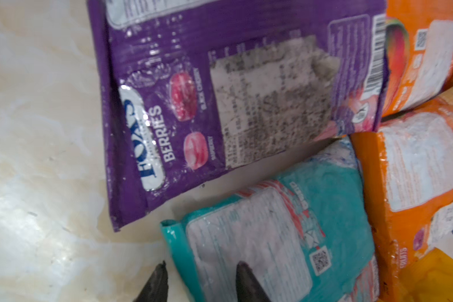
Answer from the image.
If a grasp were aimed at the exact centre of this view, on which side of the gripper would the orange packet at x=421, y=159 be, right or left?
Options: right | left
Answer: right
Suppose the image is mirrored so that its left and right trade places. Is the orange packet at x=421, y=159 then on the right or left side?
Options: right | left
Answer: left
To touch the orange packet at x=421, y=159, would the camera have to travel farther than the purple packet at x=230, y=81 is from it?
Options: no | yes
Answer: yes
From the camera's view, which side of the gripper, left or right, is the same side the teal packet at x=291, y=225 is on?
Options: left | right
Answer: right
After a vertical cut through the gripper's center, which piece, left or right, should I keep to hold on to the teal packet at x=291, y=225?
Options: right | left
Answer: right
